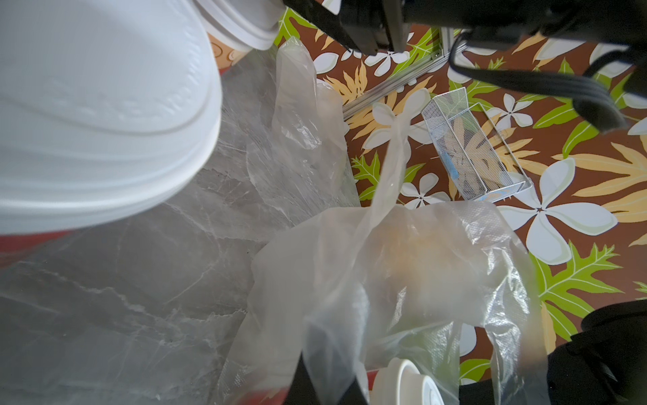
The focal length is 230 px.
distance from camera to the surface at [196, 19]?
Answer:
Approximately 7.0 cm
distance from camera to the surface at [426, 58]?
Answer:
Approximately 73.1 cm
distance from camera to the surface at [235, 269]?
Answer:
Approximately 26.5 cm
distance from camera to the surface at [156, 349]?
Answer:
Approximately 18.1 cm
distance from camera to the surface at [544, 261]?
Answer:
Approximately 52.6 cm
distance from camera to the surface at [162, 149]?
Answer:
Approximately 5.3 cm
